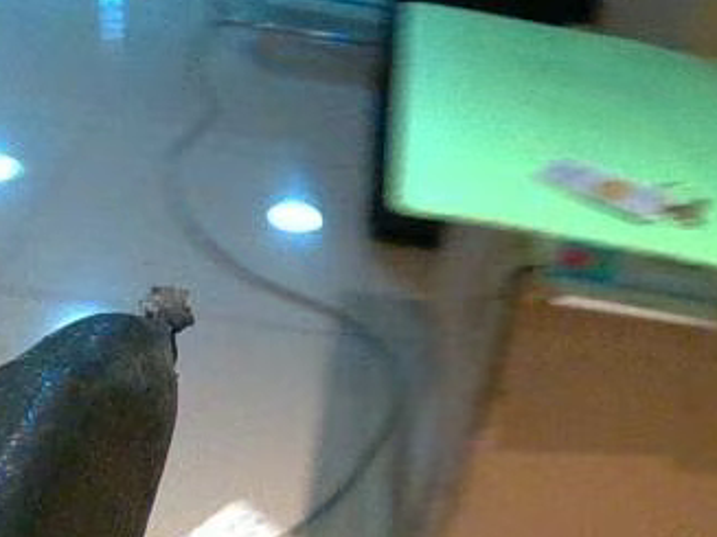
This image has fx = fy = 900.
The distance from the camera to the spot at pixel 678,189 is 573 mm.
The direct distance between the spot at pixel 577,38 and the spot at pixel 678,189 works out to 341 mm.
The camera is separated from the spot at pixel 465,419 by 690 mm.
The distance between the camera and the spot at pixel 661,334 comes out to 593 mm.
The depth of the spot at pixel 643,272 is 518 mm.
